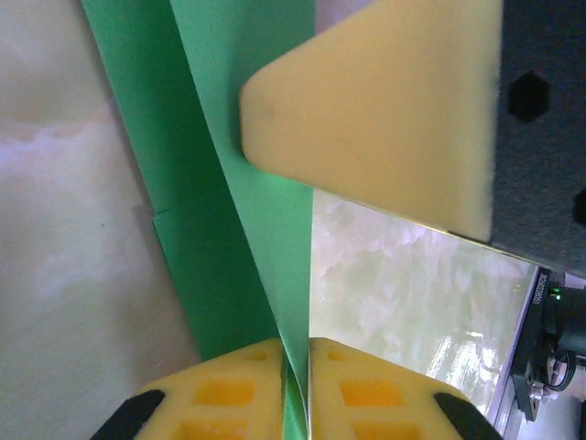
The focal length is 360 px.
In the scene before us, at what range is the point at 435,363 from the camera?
181 millimetres

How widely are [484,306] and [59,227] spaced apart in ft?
0.82

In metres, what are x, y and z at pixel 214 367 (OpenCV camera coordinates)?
(-0.016, 0.030, 0.073)

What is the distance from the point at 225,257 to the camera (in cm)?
8.2

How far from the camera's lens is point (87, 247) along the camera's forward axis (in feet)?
0.22

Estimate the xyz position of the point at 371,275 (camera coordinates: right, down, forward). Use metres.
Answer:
(0.030, 0.021, 0.137)

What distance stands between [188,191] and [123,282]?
23 millimetres

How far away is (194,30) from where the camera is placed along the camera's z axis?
0.208 ft

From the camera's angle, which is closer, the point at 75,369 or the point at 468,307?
the point at 75,369

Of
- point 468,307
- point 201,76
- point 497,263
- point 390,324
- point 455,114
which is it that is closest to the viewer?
point 455,114

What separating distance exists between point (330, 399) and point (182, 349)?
0.122ft

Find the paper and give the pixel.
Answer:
[230, 210]

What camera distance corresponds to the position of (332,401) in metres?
0.06

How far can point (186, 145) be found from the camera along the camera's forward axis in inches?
2.94

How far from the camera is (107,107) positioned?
0.226ft

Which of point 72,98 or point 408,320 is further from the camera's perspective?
point 408,320

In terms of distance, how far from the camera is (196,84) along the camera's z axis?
0.06 meters

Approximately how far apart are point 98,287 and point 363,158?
0.180 feet
